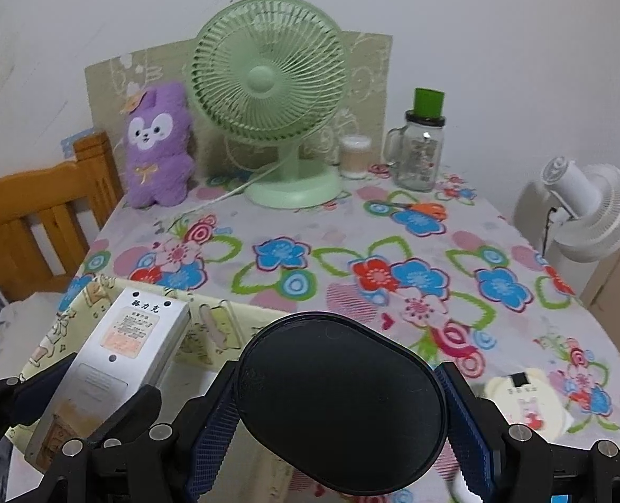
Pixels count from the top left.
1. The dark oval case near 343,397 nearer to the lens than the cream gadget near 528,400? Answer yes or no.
yes
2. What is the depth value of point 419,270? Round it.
39 cm
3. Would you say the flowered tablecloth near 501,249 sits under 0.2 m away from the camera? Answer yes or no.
no
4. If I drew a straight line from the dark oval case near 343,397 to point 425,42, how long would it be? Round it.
67 cm
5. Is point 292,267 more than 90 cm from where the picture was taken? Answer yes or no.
no
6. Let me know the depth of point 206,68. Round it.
36 cm
